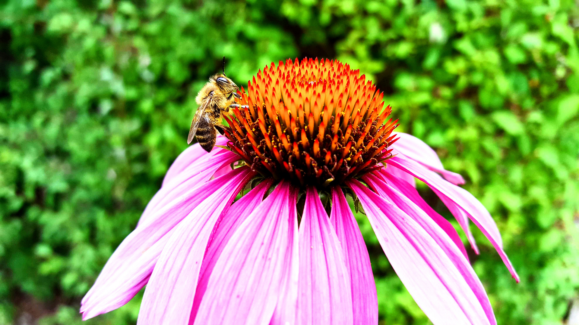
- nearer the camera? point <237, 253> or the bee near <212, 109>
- Looks like point <237, 253>.
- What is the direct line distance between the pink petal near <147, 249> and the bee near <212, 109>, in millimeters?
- Looks like 29 millimeters.
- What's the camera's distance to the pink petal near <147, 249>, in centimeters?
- 5.9 centimeters or so.
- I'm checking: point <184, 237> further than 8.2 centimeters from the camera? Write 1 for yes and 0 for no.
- 0
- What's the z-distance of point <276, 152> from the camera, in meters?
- It's 0.059 meters away.
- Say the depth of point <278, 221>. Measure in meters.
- About 0.055 meters from the camera.
